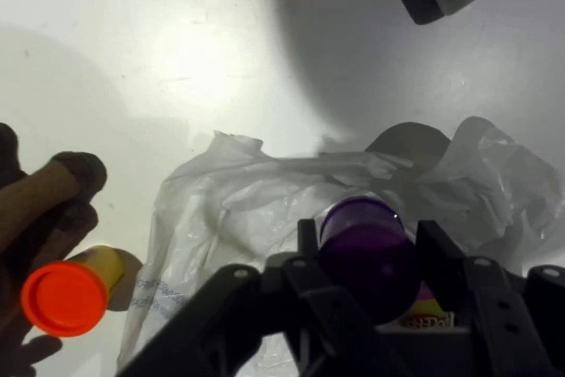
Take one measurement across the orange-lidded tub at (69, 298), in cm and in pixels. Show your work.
Physical span ≈ 4.7 cm
Edge pixels: (40, 267), (108, 304)
Apparent span = √((108 − 40)² + (304 − 267)²) = 77 px
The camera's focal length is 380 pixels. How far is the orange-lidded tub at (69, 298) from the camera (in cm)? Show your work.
Depth = focal length × physical span / apparent span = 380 × 4.7 / 77 = 23.2 cm
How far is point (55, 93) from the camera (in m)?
0.272
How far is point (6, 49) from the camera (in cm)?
26.5
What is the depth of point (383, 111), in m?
0.280
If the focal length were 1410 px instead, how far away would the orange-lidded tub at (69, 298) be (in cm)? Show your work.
Depth = focal length × physical span / apparent span = 1410 × 4.7 / 77 = 86.1 cm
